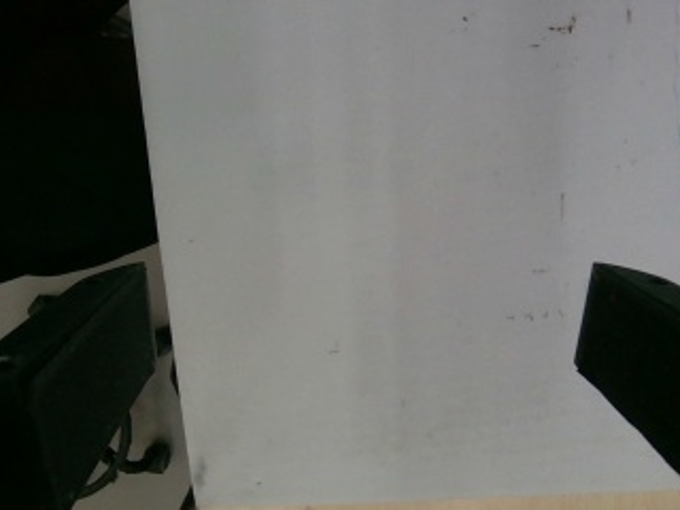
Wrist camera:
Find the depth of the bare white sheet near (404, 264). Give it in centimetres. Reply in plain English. The depth of the bare white sheet near (404, 264) is 27.6 centimetres.
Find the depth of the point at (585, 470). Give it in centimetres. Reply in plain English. The depth of the point at (585, 470) is 29.4 centimetres.
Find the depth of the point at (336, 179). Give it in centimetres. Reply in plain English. The depth of the point at (336, 179) is 27.0 centimetres.
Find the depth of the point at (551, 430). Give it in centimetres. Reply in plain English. The depth of the point at (551, 430) is 29.0 centimetres.
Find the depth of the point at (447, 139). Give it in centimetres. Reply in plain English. The depth of the point at (447, 139) is 26.5 centimetres.
